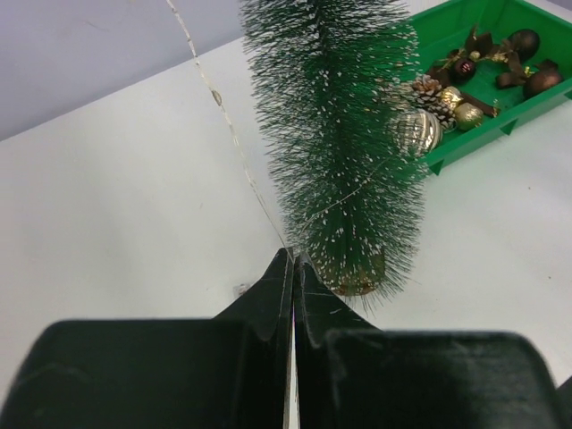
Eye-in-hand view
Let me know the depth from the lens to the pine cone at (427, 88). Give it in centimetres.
About 49.4 centimetres from the camera.

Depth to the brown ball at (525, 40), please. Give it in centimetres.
Roughly 52.0 centimetres from the viewpoint.

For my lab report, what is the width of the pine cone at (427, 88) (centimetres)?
Approximately 4.0 centimetres.

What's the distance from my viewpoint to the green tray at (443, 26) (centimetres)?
58.3 centimetres from the camera.

